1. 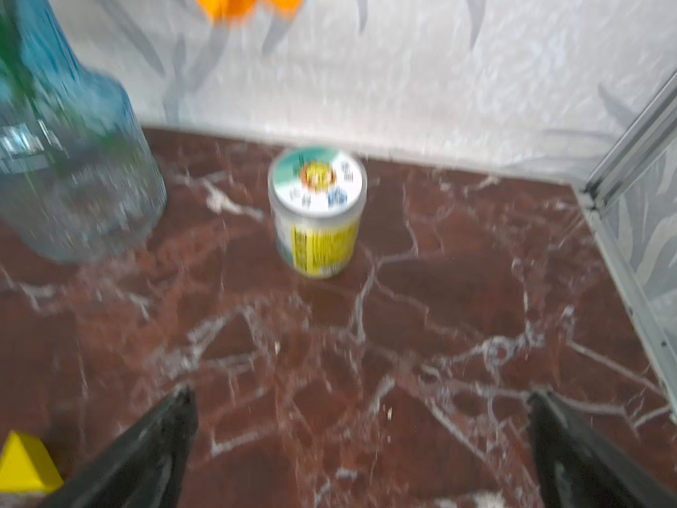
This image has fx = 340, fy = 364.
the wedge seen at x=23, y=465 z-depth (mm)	205
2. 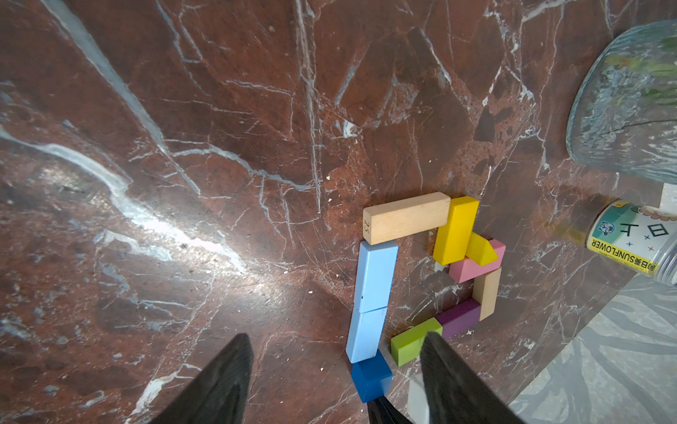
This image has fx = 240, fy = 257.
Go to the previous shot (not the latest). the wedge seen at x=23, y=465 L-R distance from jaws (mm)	left: 204
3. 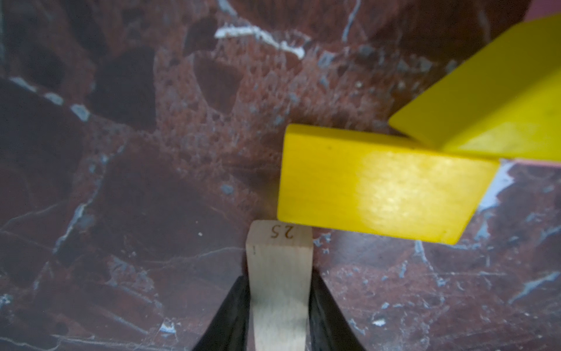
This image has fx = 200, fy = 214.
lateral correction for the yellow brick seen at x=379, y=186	right
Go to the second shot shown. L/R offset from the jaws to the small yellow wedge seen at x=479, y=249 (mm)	right: 136
